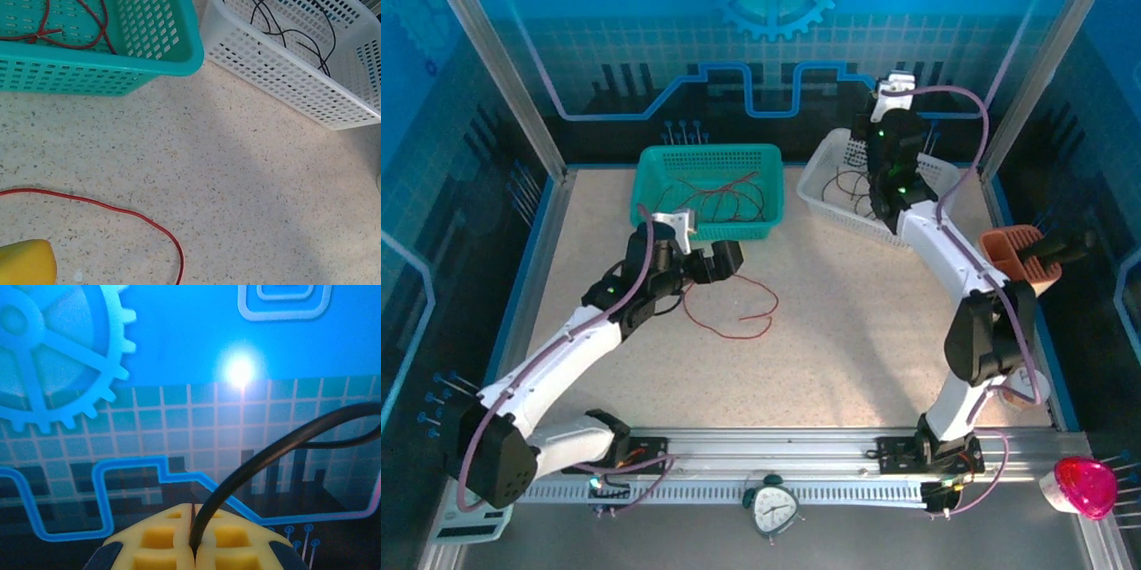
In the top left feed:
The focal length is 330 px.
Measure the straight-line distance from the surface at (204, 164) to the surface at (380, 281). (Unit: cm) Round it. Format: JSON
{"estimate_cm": 31}
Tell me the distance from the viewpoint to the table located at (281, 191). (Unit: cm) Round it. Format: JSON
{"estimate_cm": 43}
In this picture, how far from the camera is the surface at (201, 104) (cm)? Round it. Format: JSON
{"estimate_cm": 42}
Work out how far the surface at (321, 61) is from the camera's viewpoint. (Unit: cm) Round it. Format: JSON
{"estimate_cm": 60}
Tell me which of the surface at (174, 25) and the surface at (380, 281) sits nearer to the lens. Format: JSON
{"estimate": "surface at (174, 25)"}
